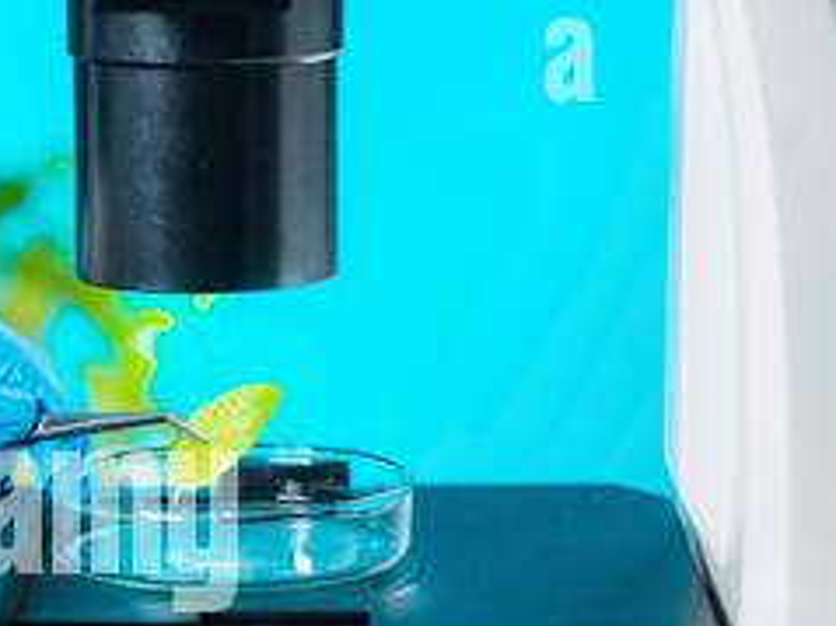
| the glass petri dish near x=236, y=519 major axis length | 3.6 inches |
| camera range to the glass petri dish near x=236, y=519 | 44.2 inches |
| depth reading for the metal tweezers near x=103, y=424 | 45.0 inches |
